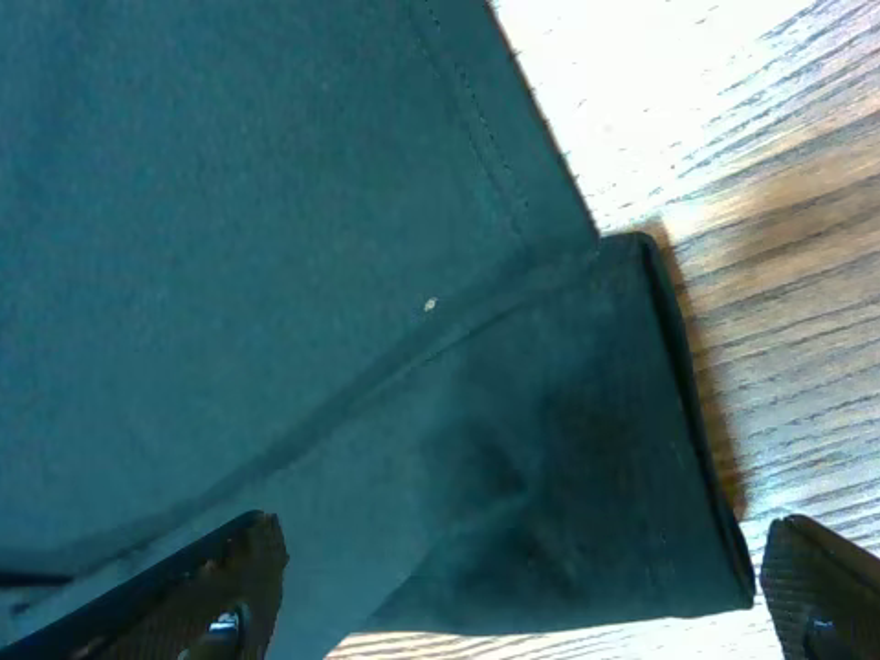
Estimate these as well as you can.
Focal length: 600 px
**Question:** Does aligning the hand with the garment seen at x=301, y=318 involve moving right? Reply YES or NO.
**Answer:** NO

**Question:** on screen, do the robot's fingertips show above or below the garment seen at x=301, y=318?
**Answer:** below

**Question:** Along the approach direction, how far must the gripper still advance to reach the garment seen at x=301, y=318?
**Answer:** approx. 92 millimeters

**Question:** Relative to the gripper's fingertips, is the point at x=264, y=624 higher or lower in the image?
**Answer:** lower

